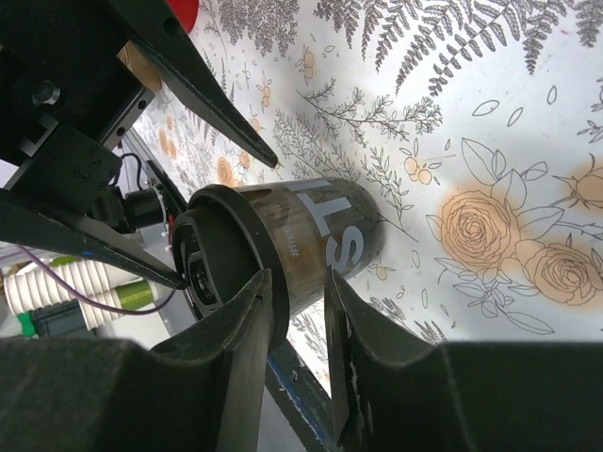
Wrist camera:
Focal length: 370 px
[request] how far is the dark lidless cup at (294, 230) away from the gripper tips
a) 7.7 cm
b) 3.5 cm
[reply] b)
